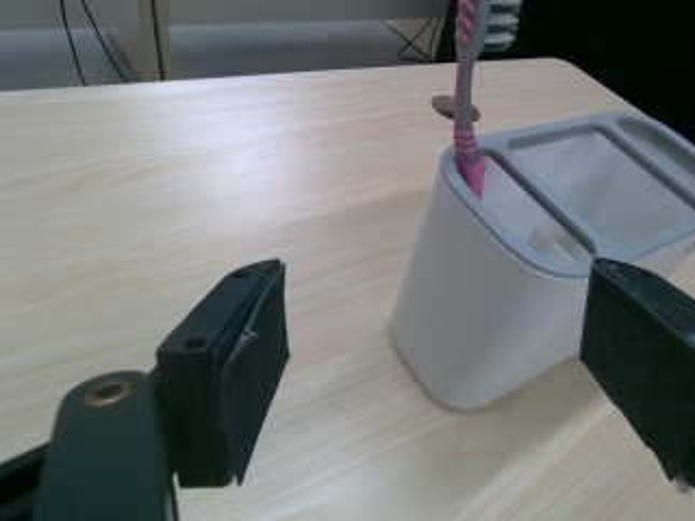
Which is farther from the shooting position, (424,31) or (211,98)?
(424,31)

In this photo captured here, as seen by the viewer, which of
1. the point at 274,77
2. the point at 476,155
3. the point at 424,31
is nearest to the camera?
the point at 476,155

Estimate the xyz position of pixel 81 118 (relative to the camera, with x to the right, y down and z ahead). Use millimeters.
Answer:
(-183, -99, 342)

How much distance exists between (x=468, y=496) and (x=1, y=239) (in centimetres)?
26.7

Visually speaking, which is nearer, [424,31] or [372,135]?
[372,135]

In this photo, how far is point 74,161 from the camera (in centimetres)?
31.1

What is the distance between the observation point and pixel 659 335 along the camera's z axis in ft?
0.236

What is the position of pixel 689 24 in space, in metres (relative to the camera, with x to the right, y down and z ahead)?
(0.709, -0.490, 0.912)

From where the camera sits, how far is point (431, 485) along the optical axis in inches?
8.13

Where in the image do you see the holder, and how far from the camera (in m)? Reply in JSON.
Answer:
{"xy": [504, 294], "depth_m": 0.163}

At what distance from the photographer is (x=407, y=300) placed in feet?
0.735

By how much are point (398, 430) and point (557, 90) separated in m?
0.465

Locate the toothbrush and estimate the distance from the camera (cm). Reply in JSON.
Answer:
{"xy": [465, 98], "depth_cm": 15.9}

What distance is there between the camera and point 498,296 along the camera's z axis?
0.166 meters

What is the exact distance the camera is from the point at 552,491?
0.212 m

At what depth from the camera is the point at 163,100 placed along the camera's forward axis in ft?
1.223

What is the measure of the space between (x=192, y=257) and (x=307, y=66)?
64.54 inches

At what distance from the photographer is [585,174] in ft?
0.779

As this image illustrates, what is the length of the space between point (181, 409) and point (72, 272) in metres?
0.218
